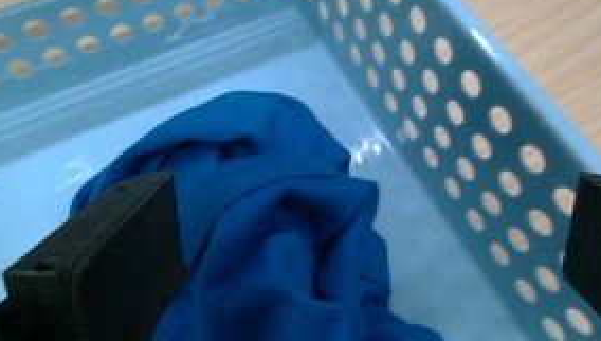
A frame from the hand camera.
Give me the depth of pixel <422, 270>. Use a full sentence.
The range from the camera to pixel <422, 270> is 0.182 m.
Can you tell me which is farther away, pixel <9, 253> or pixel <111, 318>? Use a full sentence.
Comparing how far pixel <9, 253> and pixel <111, 318> are from the camera, the farther is pixel <9, 253>.
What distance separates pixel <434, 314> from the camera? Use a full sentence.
The distance between the lens and pixel <434, 314> is 0.174 m.
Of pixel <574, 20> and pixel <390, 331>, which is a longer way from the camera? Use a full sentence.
In terms of distance to the camera, between pixel <574, 20> and pixel <390, 331> the larger belongs to pixel <574, 20>.
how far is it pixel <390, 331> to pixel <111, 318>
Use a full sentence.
As the crow flies, pixel <390, 331> to pixel <111, 318> is 0.097 m.
